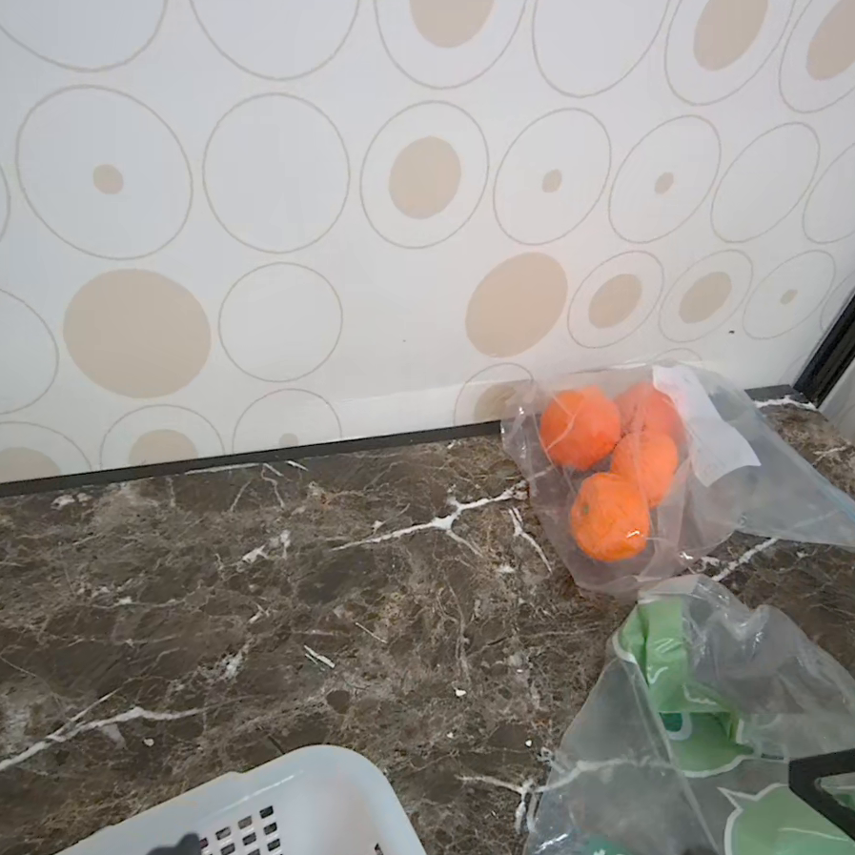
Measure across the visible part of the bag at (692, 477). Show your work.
Physical size ≈ 16.7 cm
Opposite edges: (674, 366), (704, 552)
Size in the image = √((704 − 674)² + (552 − 366)²) = 188 px
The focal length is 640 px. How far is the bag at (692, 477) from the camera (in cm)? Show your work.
Distance = focal length × physical size ÷ size in the image = 640 × 16.7 ÷ 188 = 56.9 cm
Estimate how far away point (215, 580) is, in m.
0.488
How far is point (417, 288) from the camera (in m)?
0.563
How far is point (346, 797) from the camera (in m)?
0.305
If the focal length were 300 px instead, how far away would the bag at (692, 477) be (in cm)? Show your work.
Distance = focal length × physical size ÷ size in the image = 300 × 16.7 ÷ 188 = 26.6 cm
